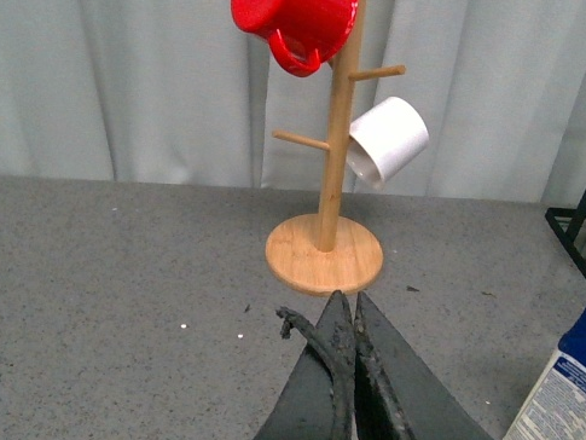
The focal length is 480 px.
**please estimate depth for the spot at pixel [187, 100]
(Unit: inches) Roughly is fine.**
23 in from the camera.

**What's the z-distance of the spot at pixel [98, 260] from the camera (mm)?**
Roughly 520 mm.

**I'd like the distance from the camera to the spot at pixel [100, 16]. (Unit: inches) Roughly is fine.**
Somewhere near 22 in.

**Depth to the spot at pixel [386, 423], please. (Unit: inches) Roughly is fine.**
Depth: 3 in.

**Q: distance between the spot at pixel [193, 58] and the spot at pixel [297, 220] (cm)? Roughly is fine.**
roughly 22 cm

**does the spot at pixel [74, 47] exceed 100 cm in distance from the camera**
No.

